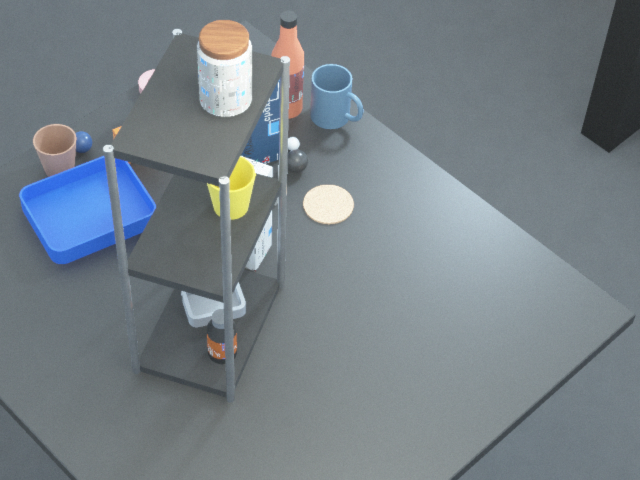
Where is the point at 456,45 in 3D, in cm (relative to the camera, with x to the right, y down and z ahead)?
(39.0, -55.6, 386.6)

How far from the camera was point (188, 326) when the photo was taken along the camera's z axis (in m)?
2.249

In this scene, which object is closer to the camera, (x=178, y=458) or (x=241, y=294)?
(x=178, y=458)

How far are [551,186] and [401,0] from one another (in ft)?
2.643

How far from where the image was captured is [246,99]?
1.830 m

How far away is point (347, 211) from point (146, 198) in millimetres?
361

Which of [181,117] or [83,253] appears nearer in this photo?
[181,117]

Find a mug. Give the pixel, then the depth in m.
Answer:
(332, 97), 2.502 m

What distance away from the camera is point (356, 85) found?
12.302ft

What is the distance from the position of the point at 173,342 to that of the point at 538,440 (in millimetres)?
1139

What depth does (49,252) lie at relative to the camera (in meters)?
2.336

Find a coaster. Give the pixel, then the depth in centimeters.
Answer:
(328, 204), 244.4 centimeters

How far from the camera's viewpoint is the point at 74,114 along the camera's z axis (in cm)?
364.3

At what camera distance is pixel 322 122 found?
2.558m

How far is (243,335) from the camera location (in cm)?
224.1

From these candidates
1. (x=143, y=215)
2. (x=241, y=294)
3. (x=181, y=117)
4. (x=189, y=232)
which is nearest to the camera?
(x=181, y=117)

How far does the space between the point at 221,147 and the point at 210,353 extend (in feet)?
1.634

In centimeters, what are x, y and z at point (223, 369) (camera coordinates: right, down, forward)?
(-15.7, 21.0, 219.7)

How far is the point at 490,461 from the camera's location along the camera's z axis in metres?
3.013
